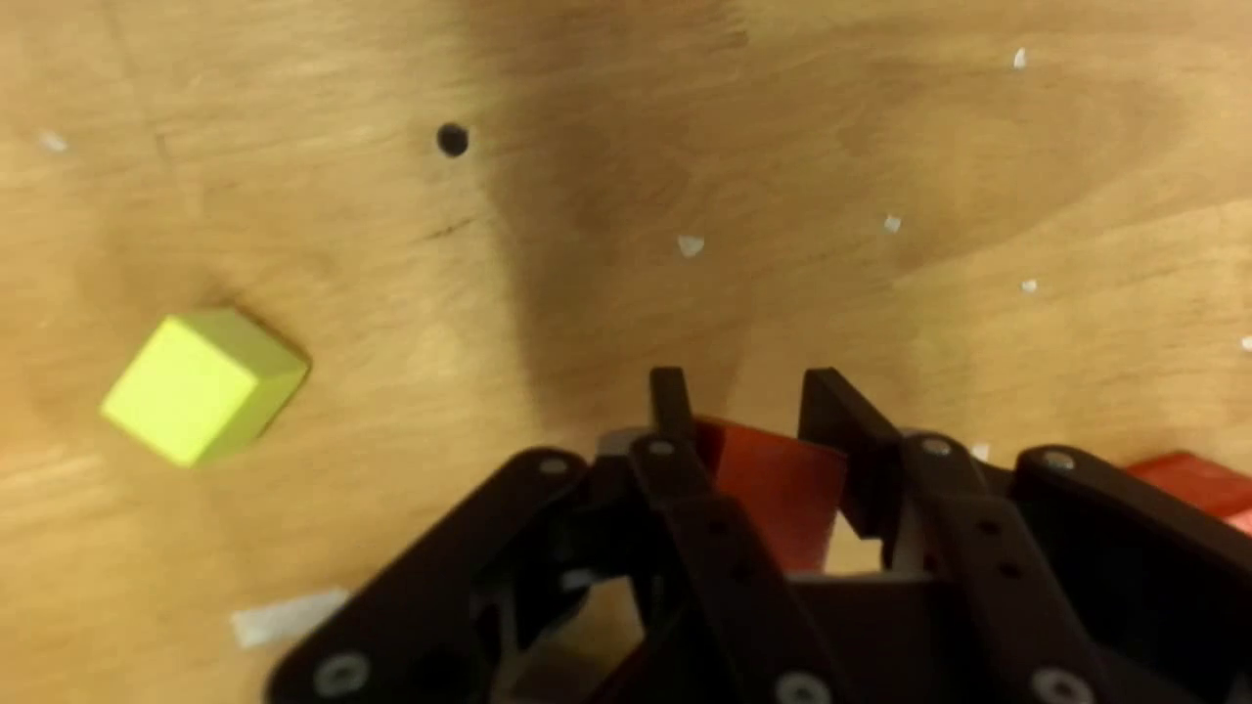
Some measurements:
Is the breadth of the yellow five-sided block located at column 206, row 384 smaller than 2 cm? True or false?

False

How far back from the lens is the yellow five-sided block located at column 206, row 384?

19.0 cm

